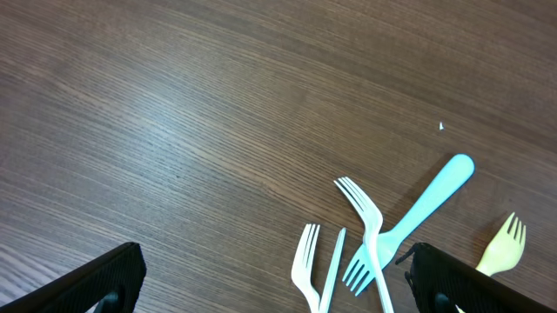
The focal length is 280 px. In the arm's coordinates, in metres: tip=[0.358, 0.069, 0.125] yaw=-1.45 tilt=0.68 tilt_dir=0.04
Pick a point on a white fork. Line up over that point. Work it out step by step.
White fork: pixel (302, 264)
Spot straight below the gripper: (265, 235)
Error right in the picture ≈ 0.030 m
Error up in the picture ≈ -0.023 m
Picture right, in the arm's axes = (cos(yaw), sin(yaw)) = (cos(-1.45), sin(-1.45)) = (0.121, -0.993)
Picture up, in the arm's axes = (-sin(yaw), cos(yaw)) = (0.993, 0.121)
Move = error right · picture right + error up · picture up = 0.030 · (0.121, -0.993) + (-0.023) · (0.993, 0.121) = (-0.019, -0.033) m
New position = tip + move = (0.358, 0.069) + (-0.019, -0.033) = (0.339, 0.036) m
Length of the move = √((-0.019)² + (-0.033)²) = 0.038 m
Lined up to begin with (within 0.02 m)? 0.038 ≥ 0.02, so no
